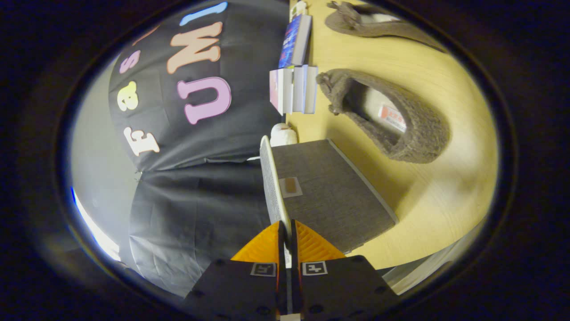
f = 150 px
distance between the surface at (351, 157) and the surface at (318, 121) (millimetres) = 184
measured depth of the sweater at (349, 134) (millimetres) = Can't see any sweater.
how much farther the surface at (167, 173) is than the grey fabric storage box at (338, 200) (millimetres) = 627
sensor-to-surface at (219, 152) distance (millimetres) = 948
